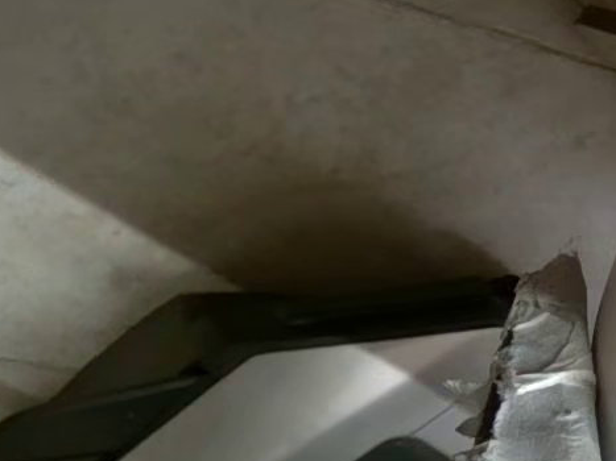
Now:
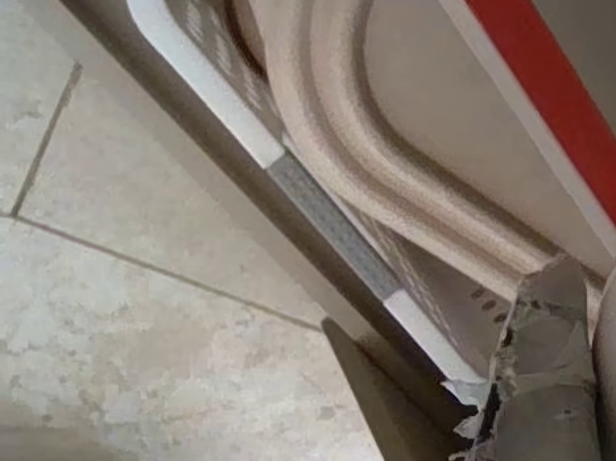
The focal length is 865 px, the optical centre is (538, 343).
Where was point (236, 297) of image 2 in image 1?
[481, 27]
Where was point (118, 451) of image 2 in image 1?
[398, 201]
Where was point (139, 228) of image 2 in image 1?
out of view
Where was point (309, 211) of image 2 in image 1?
out of view
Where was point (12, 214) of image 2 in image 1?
out of view
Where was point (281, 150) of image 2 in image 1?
out of view
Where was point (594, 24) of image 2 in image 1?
out of view
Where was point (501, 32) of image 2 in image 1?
out of view
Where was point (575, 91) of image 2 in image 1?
out of view
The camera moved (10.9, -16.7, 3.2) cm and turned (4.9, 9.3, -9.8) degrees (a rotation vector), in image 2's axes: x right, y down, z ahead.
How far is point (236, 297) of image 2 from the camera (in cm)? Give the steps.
In image 1: (481, 27)
Lens distortion: small
With the camera's turn undone = (481, 27) rotated by (-4.9, -9.3, 9.8) degrees = (390, 86)
Parallax in y = 86 − 297 = -211 px
Pixels from centre = 86 − 343 = -257 px
Depth = (focal length × move down − pixels from centre × move ahead) / parallax = (865 × (-16.7) − (-257) × 3.2) / (-211) = (-14445.5 − (-822.4)) / (-211) = -13623.1 / (-211) = 64.6 cm
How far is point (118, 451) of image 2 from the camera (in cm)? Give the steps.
In image 1: (398, 201)
Lens distortion: small
With the camera's turn undone = (398, 201) rotated by (-4.9, -9.3, 9.8) degrees = (273, 237)
Parallax in y = 237 − 451 = -214 px
Pixels from centre = 237 − 343 = -106 px
Depth = (focal length × move down − pixels from centre × move ahead) / parallax = (865 × (-16.7) − (-106) × 3.2) / (-214) = (-14445.5 − (-339.2)) / (-214) = -14106.3 / (-214) = 65.9 cm
